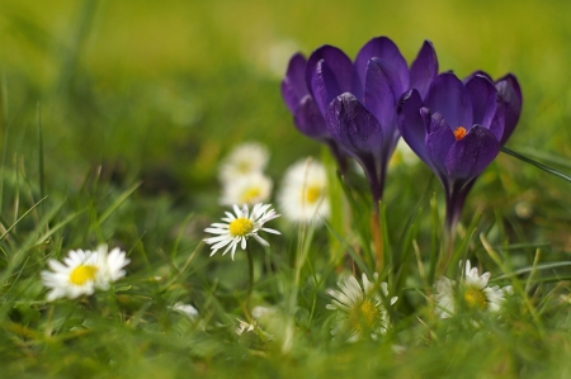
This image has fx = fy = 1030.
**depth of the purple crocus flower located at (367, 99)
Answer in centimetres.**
I'd estimate 31.0cm.

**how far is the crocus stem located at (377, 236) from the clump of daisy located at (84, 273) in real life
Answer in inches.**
It comes to 3.8in.

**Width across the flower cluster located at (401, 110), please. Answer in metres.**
0.070m wide.

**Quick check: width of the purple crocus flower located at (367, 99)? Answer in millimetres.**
Approximately 35mm.

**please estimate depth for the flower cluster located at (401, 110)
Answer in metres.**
Estimated at 0.304m.

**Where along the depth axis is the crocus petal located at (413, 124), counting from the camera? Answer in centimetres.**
Around 30.5cm.

